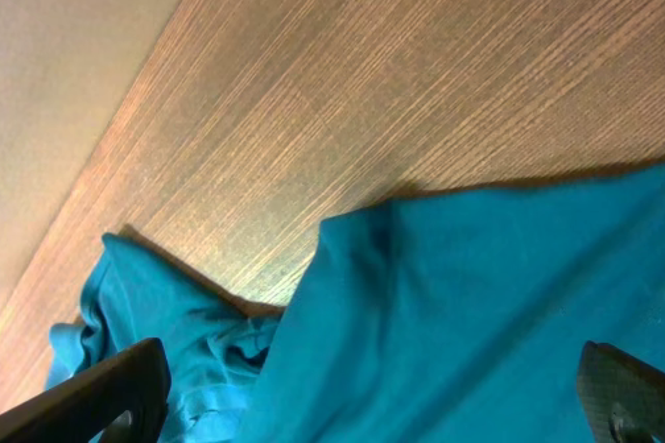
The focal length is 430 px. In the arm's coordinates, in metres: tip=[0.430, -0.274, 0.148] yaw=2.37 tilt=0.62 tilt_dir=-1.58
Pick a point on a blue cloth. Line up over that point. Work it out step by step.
Blue cloth: pixel (144, 302)
Spot straight below the gripper: (511, 269)
Gap right in the picture ≈ -0.318 m
Gap up in the picture ≈ -0.051 m
Picture right, in the arm's axes = (cos(yaw), sin(yaw)) = (cos(2.37), sin(2.37)) = (-0.717, 0.697)
Picture up, in the arm's axes = (-sin(yaw), cos(yaw)) = (-0.697, -0.717)
Move = gap right * picture right + gap up * picture up = -0.318 * (-0.717, 0.697) + (-0.051) * (-0.697, -0.717) = (0.264, -0.185) m
Target = tip + move = (0.430, -0.274) + (0.264, -0.185) = (0.694, -0.459) m
Length of the move = sqrt(0.264^2 + (-0.185)^2) = 0.322 m
Lined up to begin with (within 0.02 m)? 0.322 >= 0.02, so no
